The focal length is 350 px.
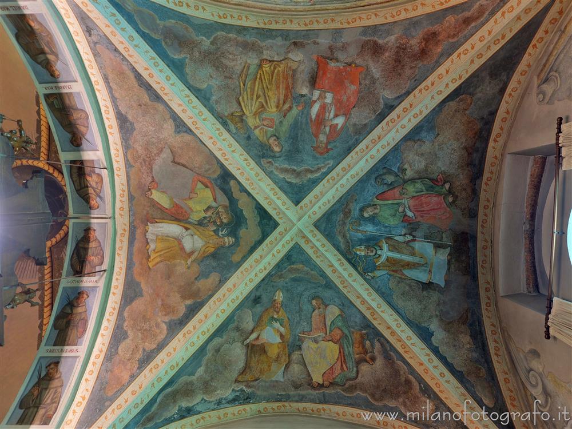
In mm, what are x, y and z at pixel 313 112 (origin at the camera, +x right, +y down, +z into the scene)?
(481, -1769, 6031)

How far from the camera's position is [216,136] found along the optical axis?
20.0 feet

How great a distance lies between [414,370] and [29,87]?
7600 mm

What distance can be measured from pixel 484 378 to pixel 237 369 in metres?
4.23

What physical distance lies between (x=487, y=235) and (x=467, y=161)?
1.33m

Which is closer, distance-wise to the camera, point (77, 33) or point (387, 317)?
point (77, 33)

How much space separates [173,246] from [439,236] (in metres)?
4.82

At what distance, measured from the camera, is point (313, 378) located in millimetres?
6434

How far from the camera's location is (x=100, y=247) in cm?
605

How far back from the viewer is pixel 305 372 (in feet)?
21.2

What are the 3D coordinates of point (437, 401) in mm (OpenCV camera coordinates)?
(2551, 3137, 5848)

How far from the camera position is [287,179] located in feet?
21.0

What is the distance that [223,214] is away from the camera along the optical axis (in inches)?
254

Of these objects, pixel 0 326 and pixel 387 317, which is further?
pixel 387 317

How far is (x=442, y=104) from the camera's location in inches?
226

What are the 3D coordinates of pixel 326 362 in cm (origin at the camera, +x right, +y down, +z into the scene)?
(76, 275, 645)

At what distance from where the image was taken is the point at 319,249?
6.50 metres

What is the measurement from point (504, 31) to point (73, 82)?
6.36 metres

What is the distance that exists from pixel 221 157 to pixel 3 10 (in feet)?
11.4

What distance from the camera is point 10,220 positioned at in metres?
4.87
